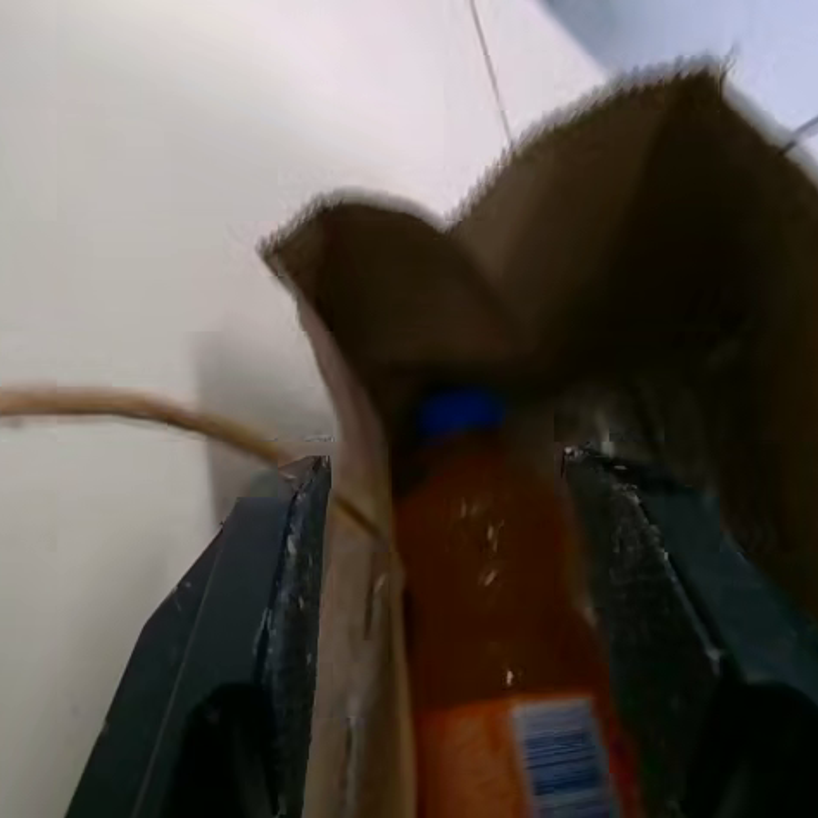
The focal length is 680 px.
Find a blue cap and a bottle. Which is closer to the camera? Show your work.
Blue cap: at (466, 409), depth ≈ 17.5 cm
Bottle: at (516, 723), depth ≈ 13.2 cm
Depths: 13.2 < 17.5
Closer to the camera: bottle
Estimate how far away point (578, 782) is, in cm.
12.8
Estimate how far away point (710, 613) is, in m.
0.061
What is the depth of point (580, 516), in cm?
9.5
